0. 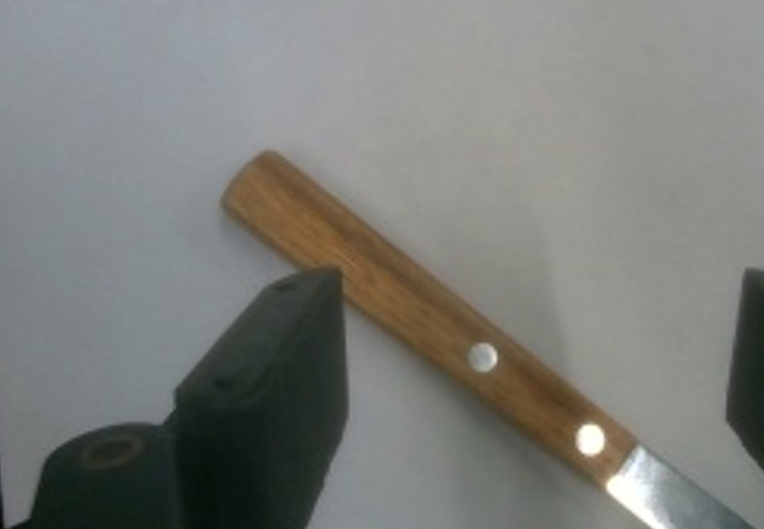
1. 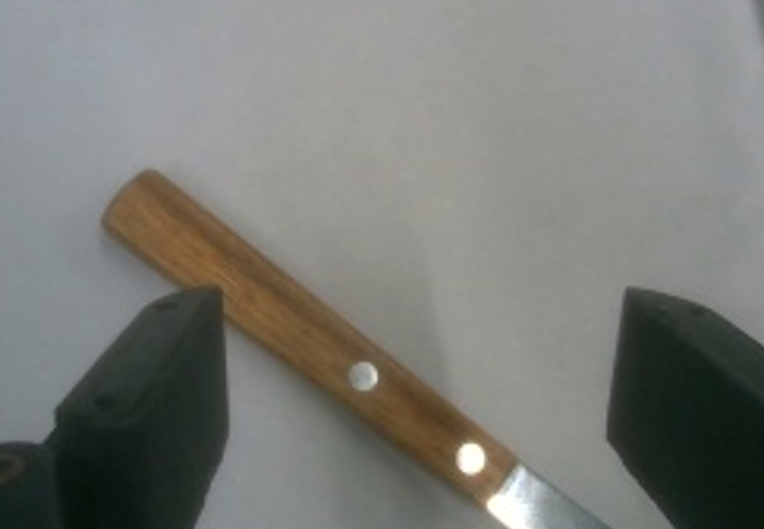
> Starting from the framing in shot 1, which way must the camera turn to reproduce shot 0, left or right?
left
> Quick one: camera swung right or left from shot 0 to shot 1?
right
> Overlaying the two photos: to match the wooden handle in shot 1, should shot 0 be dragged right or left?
left
